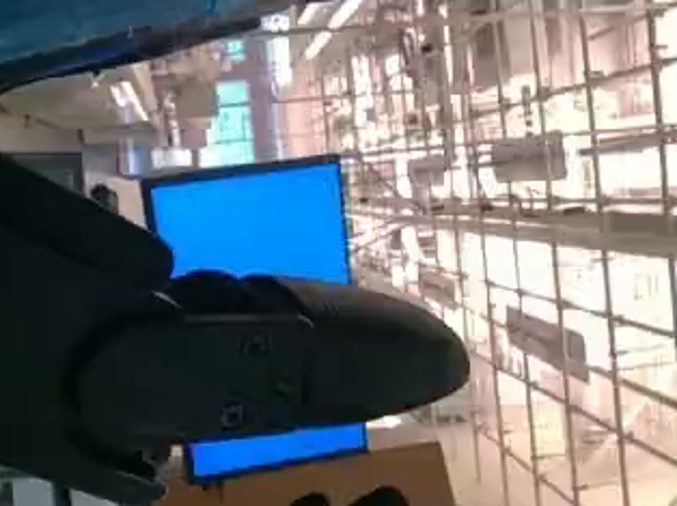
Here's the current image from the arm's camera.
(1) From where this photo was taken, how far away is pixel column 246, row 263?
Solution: 1.46 meters
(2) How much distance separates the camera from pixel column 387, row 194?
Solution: 5.48 meters
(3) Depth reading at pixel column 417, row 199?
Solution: 5.40 meters
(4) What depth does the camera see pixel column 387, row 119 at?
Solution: 5.31 meters
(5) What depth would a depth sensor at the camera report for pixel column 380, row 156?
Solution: 5.35 meters
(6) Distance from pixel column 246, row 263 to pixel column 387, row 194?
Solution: 4.07 meters
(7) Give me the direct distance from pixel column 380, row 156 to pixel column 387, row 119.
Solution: 0.23 meters
